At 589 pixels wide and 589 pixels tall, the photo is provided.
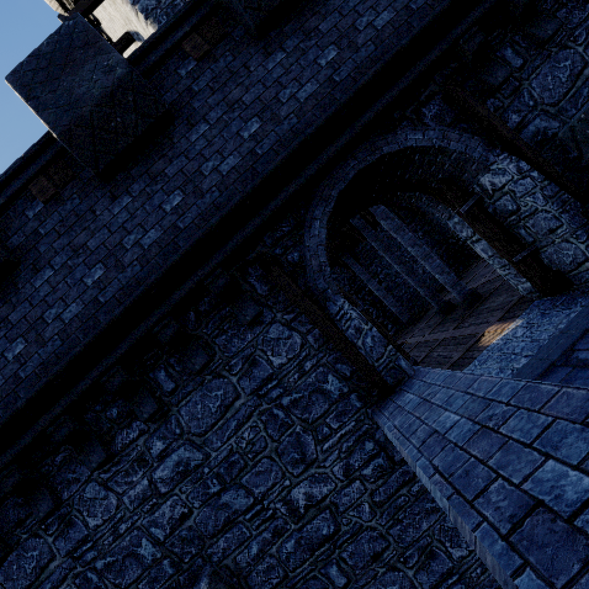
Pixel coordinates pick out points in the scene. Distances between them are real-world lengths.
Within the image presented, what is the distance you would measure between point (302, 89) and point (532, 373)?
495 centimetres

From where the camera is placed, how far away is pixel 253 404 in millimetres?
5595

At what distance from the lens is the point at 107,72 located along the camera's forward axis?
5.43 metres

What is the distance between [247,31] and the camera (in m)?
5.96

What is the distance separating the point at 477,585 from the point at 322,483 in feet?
7.95

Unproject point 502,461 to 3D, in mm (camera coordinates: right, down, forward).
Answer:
(1069, 863, 1966)

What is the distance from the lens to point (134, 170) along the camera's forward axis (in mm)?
5766

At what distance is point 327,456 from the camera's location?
17.7ft

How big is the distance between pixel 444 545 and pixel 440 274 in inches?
338

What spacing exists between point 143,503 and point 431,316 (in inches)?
579

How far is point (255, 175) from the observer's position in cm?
561

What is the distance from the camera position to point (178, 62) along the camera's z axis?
597 centimetres

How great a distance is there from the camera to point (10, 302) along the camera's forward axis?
221 inches

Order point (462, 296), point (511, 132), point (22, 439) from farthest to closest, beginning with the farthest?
point (462, 296)
point (511, 132)
point (22, 439)

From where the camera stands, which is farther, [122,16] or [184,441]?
[122,16]

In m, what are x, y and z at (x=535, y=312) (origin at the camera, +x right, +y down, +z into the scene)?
(4.26, 0.33, 6.91)

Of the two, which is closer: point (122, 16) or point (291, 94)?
point (291, 94)

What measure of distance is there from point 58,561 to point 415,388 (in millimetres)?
5598

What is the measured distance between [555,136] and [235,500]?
22.9 ft

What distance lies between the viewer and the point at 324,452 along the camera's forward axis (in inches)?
213

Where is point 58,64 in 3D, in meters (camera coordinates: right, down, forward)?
(-3.15, -3.05, 5.51)

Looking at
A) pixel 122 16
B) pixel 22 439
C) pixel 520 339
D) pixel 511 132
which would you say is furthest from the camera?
pixel 122 16
